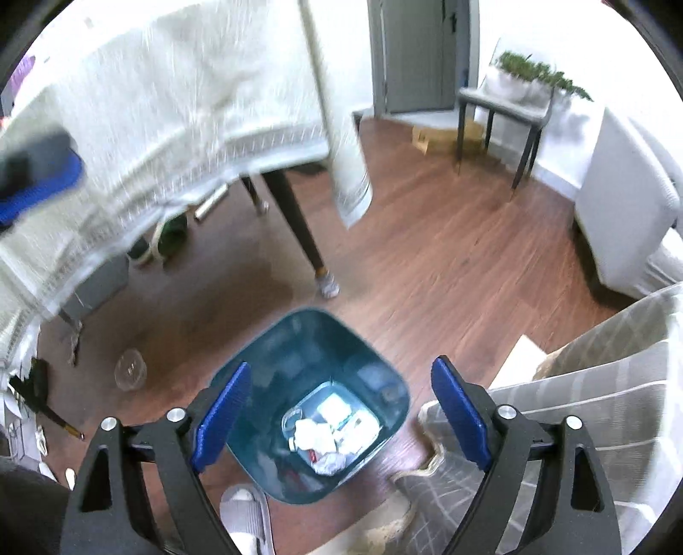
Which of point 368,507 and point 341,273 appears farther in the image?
point 341,273

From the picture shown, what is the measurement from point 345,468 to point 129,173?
0.617m

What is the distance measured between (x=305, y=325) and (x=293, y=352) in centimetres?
6.9

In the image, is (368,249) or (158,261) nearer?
(368,249)

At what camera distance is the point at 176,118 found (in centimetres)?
21.6

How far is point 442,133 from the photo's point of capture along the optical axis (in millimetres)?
1275

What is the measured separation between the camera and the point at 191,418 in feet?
0.230

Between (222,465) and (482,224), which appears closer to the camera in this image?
(222,465)

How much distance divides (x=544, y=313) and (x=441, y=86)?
2258 millimetres

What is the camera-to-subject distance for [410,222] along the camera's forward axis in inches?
36.25

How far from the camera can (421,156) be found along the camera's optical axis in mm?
1281

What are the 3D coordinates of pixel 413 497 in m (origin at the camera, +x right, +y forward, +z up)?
(0.092, 0.245, -0.266)

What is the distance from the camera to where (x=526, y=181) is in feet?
3.600

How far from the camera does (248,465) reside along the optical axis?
258 millimetres

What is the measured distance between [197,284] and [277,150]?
682 mm

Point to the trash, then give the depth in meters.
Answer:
[327, 438], 0.473 meters

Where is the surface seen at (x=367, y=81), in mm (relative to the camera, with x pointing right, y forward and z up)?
(208, 1584, 1625)

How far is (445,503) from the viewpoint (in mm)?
175

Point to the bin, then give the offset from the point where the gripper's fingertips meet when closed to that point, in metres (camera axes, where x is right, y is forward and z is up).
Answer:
[314, 405], offset (-0.062, 0.424, -0.230)
